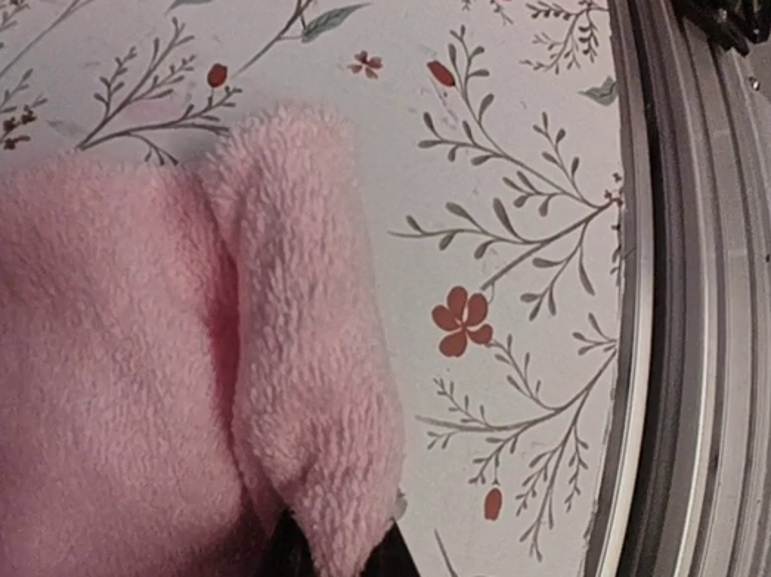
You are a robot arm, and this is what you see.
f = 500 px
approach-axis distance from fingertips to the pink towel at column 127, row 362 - 0.016 metres
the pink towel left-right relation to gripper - left
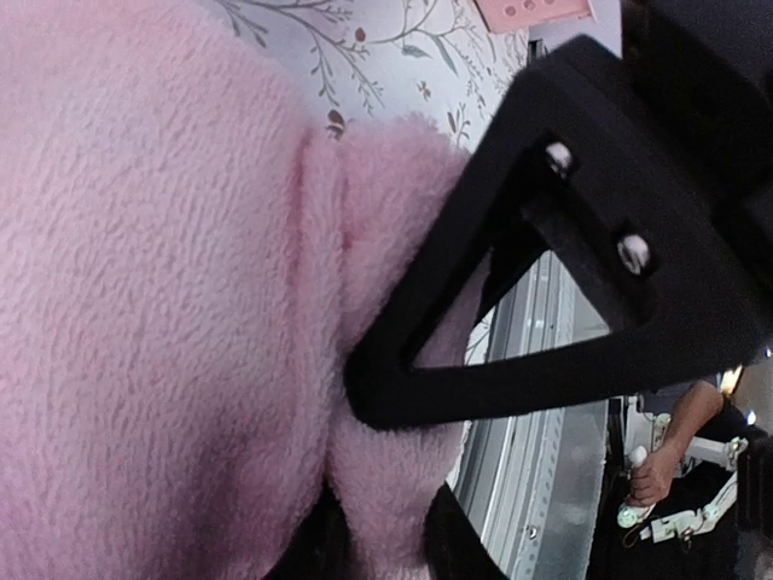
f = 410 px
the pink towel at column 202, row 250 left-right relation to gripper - left
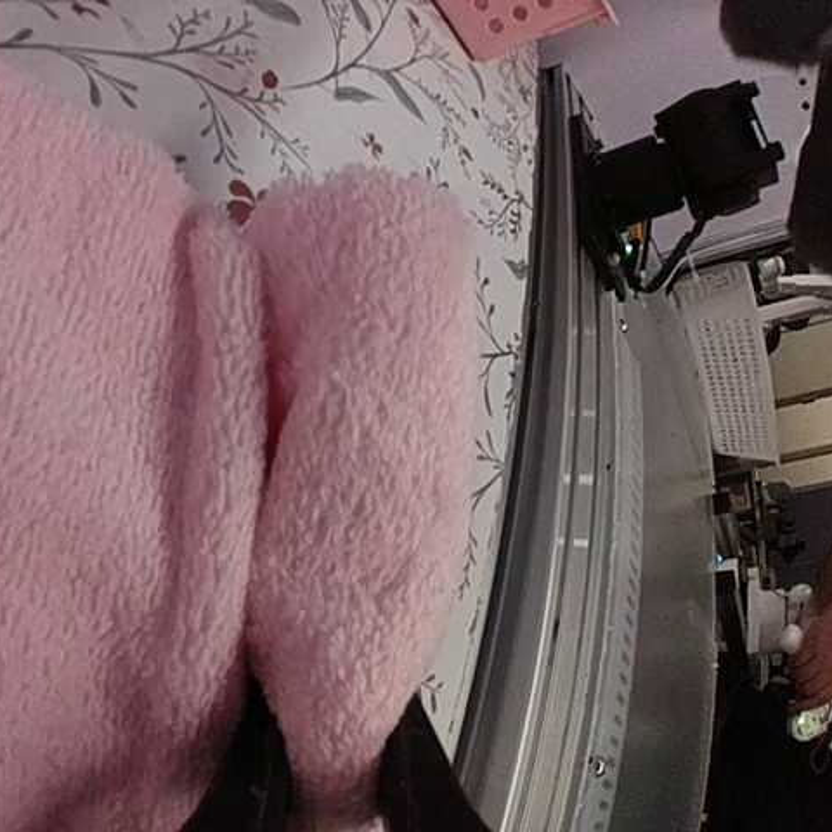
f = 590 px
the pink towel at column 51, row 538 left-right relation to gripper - left
